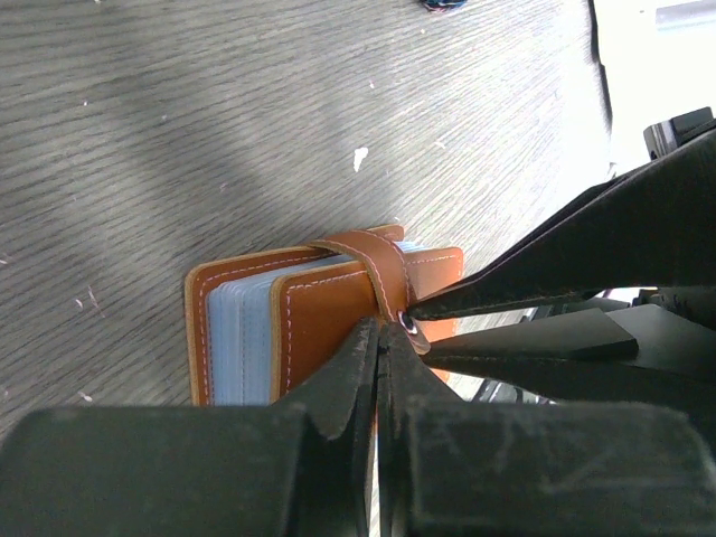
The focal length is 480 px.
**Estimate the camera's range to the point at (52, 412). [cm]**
3.5cm

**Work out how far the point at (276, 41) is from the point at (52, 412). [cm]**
12.9cm

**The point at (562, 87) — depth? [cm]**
37.9cm

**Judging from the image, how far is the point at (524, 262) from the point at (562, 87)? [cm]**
32.3cm

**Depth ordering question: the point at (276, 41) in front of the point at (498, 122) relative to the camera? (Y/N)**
Y

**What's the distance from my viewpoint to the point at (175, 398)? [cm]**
13.1cm

